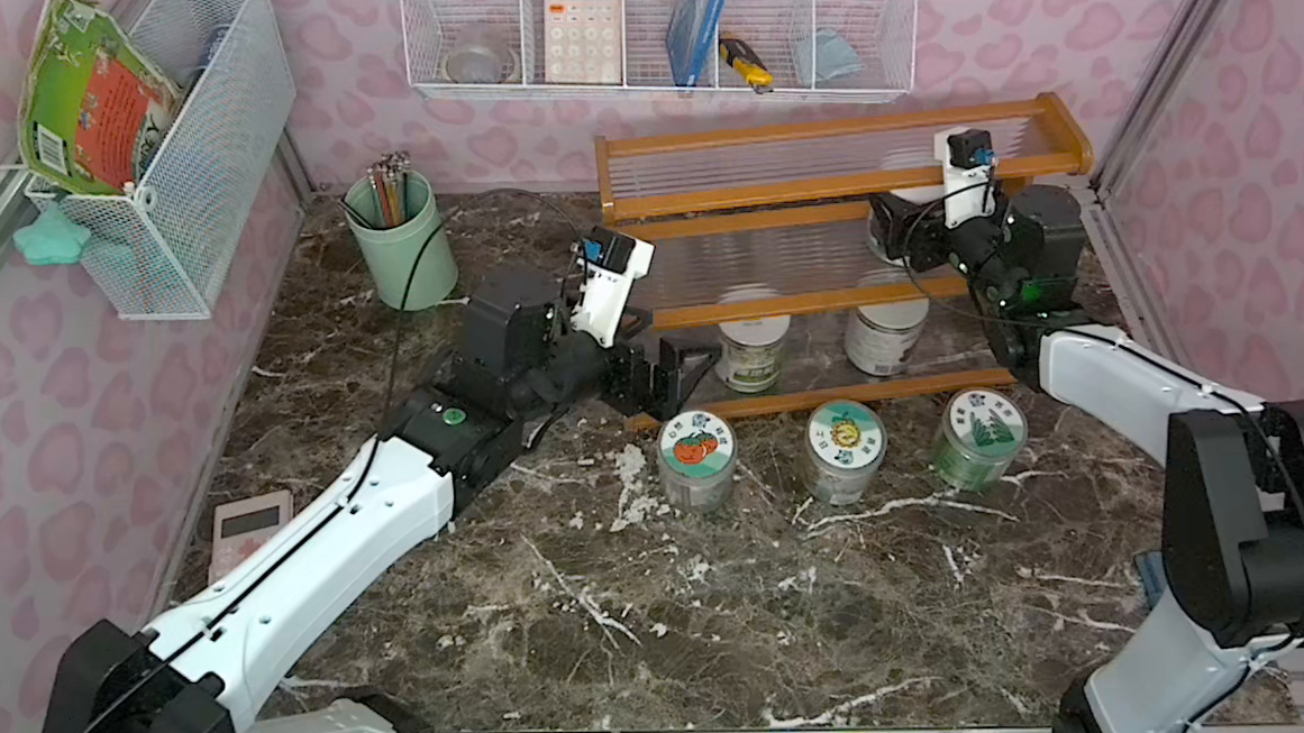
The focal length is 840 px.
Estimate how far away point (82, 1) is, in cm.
72.2
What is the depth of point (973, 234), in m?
0.810
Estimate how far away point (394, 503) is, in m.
0.518
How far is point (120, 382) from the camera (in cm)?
87.9
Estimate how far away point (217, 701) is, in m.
0.411
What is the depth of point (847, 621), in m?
0.845
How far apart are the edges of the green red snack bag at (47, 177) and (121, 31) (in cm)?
16.8
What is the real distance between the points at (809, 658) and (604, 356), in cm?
39.4
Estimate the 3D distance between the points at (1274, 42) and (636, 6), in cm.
72.5
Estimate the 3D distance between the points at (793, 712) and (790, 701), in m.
0.010
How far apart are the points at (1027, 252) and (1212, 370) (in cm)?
52.3
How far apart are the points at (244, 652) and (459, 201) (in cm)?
85.4
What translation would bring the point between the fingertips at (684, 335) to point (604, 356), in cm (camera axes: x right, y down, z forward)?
-6.7, 0.9, -8.5
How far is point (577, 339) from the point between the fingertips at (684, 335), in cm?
12.1
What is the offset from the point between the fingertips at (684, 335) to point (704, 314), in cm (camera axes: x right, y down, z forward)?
2.4, -1.0, 11.8
